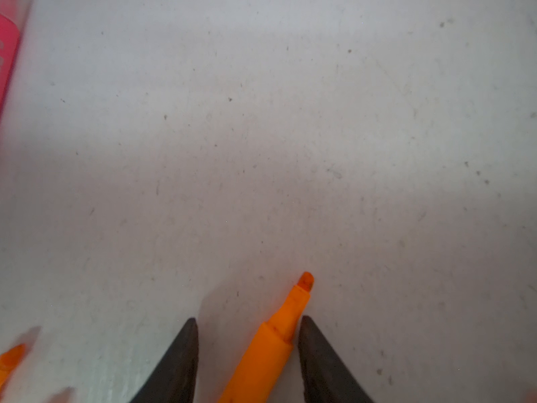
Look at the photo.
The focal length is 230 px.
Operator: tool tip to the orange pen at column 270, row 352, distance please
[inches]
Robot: 0.5 inches
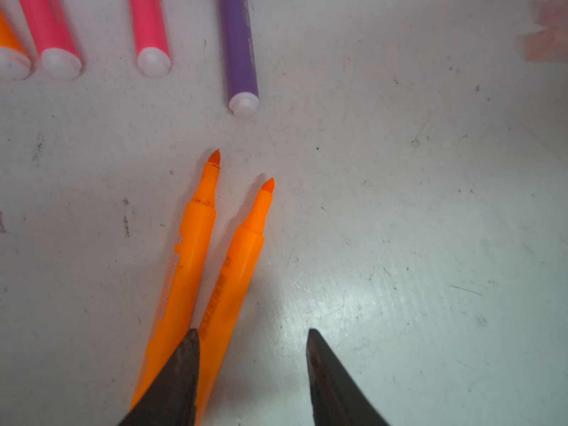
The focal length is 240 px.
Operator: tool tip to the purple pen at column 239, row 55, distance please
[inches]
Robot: 4.9 inches
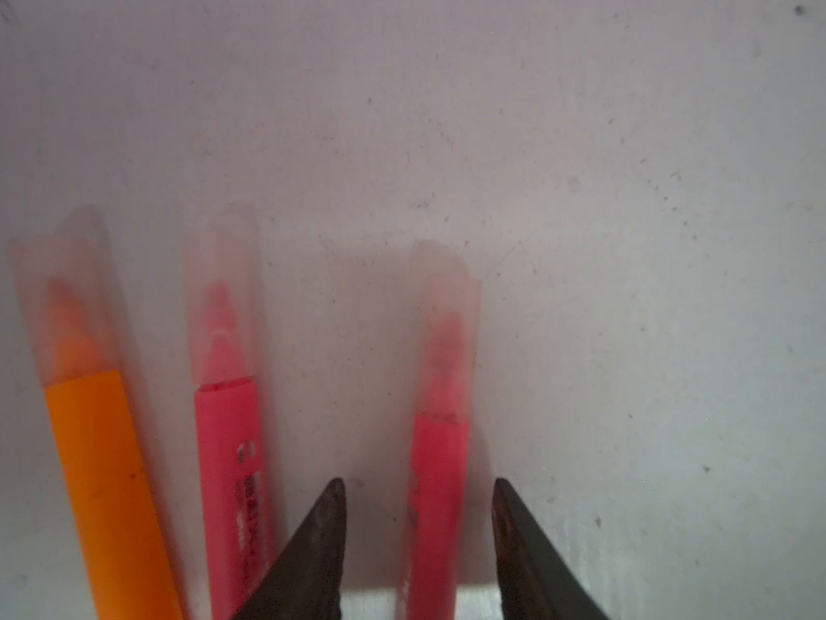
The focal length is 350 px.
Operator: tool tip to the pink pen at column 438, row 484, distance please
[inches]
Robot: 0.3 inches
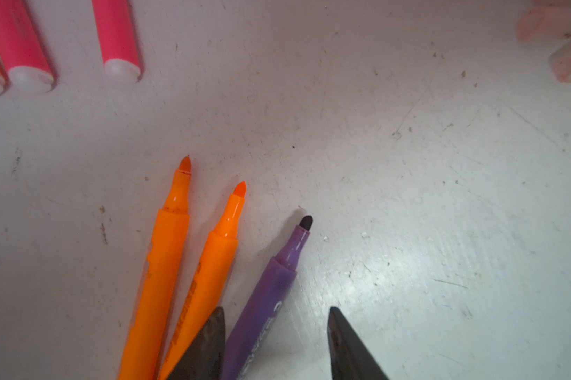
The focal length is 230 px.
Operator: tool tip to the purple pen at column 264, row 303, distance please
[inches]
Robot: 0.5 inches
